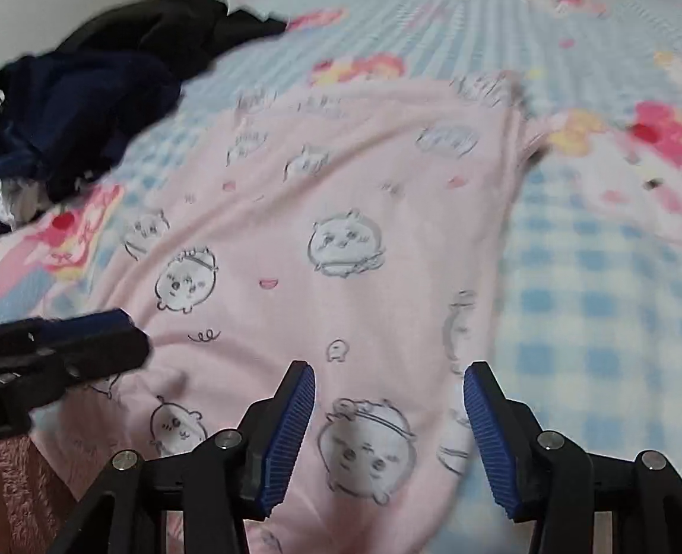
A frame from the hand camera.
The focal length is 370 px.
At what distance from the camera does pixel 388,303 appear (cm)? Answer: About 17.1 cm.
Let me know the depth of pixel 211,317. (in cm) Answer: That's 18.6 cm.
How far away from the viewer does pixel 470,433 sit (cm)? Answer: 12.7 cm.
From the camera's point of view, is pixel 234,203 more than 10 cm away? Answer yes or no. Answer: yes
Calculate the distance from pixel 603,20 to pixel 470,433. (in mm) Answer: They're about 729 mm apart.
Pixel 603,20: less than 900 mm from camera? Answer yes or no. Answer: yes
